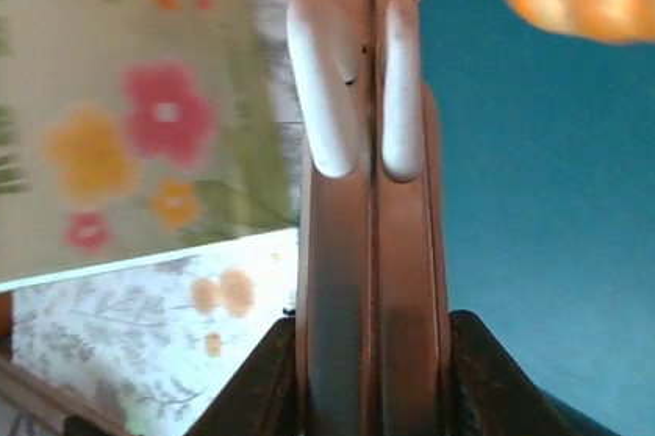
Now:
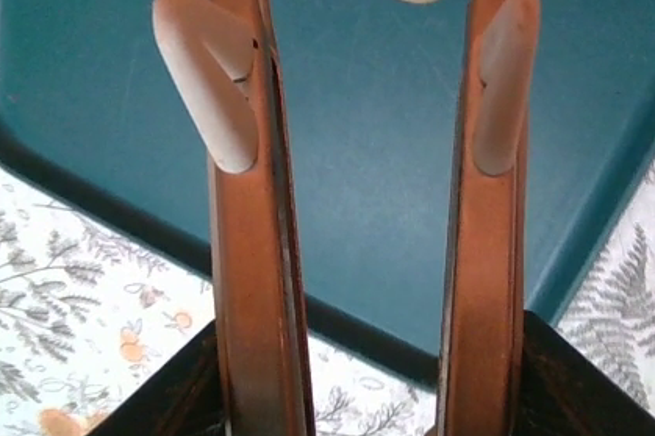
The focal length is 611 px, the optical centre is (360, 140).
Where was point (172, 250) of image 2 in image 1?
hidden
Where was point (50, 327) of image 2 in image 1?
hidden
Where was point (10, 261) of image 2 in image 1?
hidden
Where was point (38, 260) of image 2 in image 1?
hidden
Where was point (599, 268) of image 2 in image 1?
out of view
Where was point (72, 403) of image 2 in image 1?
out of view
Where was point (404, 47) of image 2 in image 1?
[629, 196]
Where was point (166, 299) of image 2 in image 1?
hidden
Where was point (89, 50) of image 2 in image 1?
hidden
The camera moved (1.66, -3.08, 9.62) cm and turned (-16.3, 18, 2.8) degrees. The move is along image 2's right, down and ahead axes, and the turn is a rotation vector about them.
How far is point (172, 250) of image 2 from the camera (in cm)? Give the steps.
In image 1: hidden, so can't triangulate
Depth by eye ~ 26.0 cm
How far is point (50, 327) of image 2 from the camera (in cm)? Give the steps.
In image 1: hidden, so can't triangulate
Depth by eye ~ 31.9 cm
